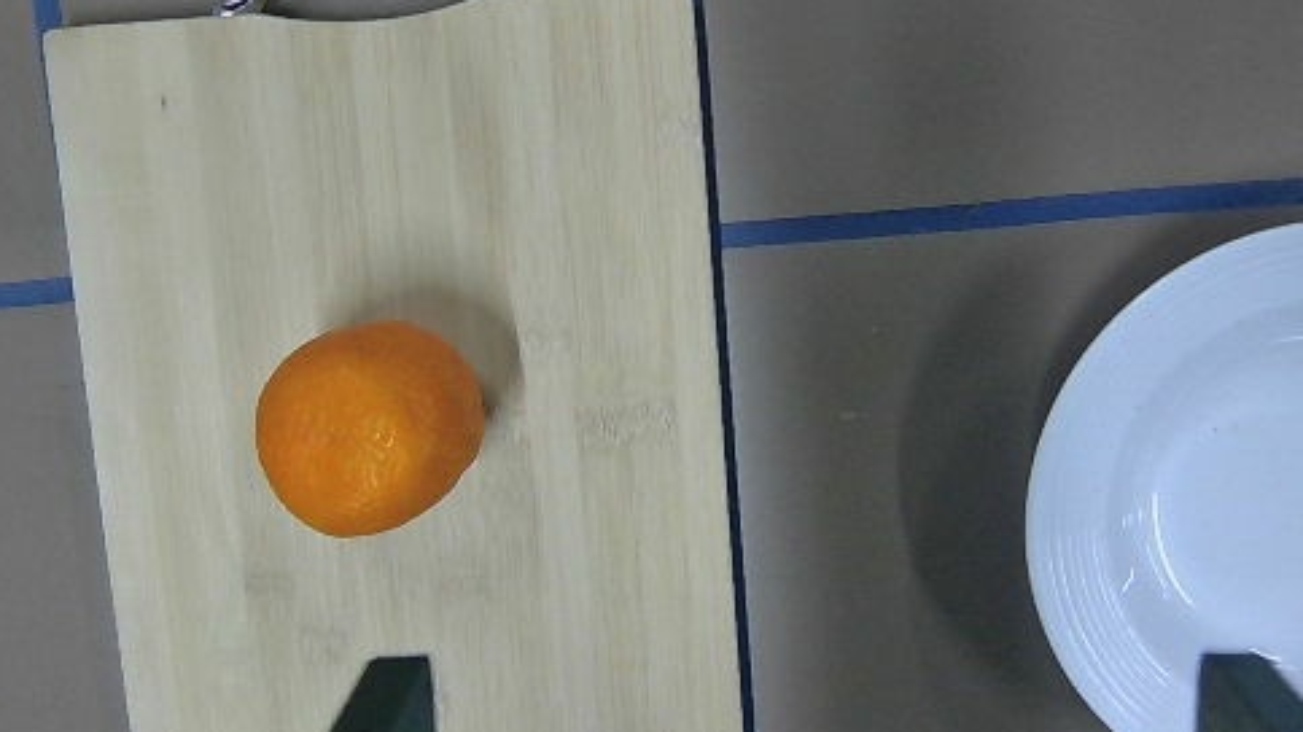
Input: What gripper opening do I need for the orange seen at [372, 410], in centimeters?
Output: approx. 7.6 cm
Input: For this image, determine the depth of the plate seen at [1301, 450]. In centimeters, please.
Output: approx. 48.2 cm
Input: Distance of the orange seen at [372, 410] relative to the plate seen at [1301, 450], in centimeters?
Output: approx. 34.8 cm
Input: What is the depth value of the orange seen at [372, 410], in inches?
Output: approx. 16.3 in
